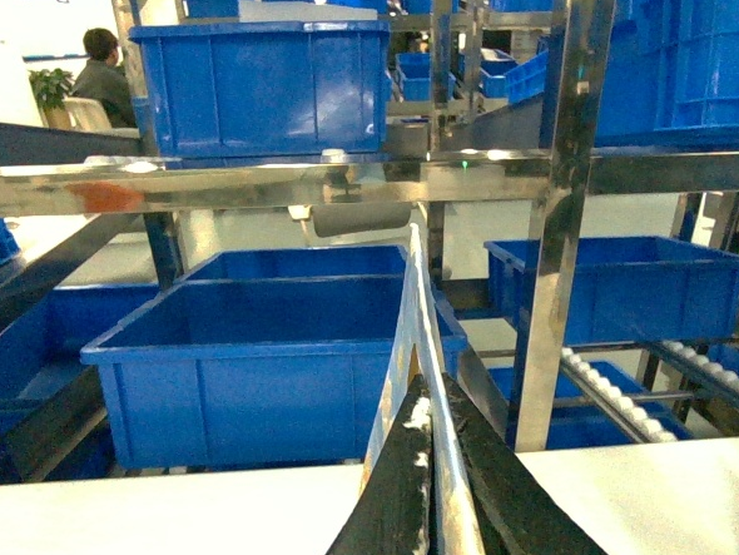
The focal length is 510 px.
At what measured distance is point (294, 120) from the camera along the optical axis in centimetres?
70.6

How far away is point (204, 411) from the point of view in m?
0.63

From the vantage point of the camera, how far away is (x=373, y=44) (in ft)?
2.23

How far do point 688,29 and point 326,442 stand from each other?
589mm

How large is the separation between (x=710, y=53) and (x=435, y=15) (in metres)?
0.69

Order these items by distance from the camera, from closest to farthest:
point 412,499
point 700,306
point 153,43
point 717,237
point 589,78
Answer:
point 412,499, point 589,78, point 153,43, point 700,306, point 717,237

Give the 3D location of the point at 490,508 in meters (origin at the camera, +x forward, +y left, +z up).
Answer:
(0.066, -0.016, -0.031)

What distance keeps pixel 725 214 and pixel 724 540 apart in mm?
933

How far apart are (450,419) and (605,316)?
101.7cm

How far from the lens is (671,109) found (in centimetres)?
46.2

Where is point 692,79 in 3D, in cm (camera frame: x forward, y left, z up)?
(43.9, -28.8, 17.8)

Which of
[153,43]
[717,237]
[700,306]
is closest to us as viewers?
[153,43]

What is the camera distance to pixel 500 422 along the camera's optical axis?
27.29 inches

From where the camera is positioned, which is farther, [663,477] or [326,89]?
[326,89]

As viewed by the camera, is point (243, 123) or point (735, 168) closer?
point (735, 168)

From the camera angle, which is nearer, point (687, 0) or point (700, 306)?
point (687, 0)

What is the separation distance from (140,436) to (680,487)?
2.071 feet

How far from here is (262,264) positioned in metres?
1.22

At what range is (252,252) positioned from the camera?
3.965 ft

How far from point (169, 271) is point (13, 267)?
464mm

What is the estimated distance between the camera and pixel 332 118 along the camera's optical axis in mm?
709

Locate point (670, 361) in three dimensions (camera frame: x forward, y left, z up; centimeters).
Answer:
(97.9, -59.9, -16.7)

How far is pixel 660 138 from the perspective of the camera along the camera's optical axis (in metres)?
0.49
